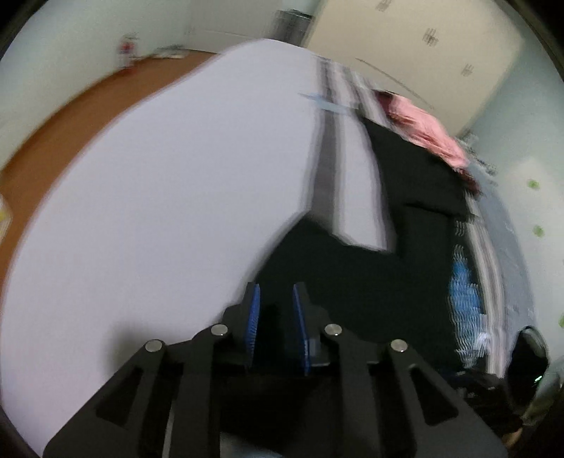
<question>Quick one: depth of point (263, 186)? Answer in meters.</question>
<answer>Approximately 0.228 m.</answer>
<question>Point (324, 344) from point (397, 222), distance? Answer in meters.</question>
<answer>Approximately 0.242 m.</answer>
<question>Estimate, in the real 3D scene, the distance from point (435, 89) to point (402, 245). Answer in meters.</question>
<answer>Approximately 1.842 m.</answer>
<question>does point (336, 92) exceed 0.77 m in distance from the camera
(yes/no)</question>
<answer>No.</answer>
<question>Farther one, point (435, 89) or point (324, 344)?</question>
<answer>Point (435, 89).</answer>
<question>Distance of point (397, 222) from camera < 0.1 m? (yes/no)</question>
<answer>No.</answer>
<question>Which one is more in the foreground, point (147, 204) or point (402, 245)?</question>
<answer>Point (147, 204).</answer>
